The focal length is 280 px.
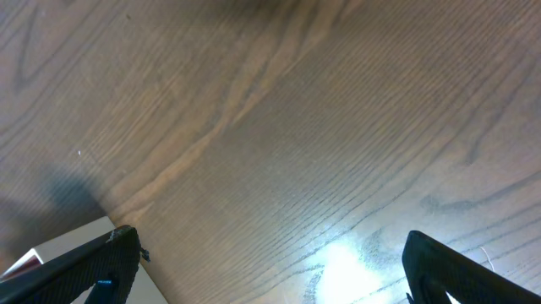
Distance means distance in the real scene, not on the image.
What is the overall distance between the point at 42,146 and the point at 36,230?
12.5 centimetres

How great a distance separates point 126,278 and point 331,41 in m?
0.253

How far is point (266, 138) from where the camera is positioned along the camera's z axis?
293 mm

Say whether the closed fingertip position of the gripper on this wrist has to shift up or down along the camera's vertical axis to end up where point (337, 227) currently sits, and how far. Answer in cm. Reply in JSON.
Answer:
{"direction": "down", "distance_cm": 4.5}

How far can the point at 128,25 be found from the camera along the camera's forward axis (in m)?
0.316

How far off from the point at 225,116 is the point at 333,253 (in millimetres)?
188

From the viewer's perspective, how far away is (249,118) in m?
0.294

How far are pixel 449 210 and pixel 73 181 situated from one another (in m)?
0.446

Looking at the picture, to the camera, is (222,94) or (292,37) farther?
(222,94)

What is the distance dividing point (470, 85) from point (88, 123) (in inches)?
16.64

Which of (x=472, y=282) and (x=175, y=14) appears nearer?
(x=472, y=282)

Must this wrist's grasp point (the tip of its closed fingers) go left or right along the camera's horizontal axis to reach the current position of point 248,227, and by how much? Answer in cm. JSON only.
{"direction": "left", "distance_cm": 2.1}

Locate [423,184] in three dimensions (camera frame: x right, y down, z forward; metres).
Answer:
(0.148, 0.032, 0.261)

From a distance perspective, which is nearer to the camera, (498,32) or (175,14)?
(498,32)

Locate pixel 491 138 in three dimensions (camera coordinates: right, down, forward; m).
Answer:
(0.200, -0.011, 0.242)

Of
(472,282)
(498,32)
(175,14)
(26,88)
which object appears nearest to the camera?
(472,282)

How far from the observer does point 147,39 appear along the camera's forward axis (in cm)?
31.2

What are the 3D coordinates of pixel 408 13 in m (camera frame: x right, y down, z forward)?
(0.127, -0.124, 0.246)

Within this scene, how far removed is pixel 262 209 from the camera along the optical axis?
30.4cm

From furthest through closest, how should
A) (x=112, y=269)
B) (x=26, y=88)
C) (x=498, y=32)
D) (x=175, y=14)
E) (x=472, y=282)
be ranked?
(x=26, y=88), (x=175, y=14), (x=498, y=32), (x=112, y=269), (x=472, y=282)

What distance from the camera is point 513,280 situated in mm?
252

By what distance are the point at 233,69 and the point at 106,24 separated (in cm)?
17.0

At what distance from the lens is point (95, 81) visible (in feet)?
1.103

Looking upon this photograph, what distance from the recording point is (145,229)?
345mm

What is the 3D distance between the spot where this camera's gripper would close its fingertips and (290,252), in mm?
223

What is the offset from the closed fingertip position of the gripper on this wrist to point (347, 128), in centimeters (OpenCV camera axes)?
(7.9, -5.7, 17.7)

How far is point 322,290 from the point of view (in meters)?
0.298
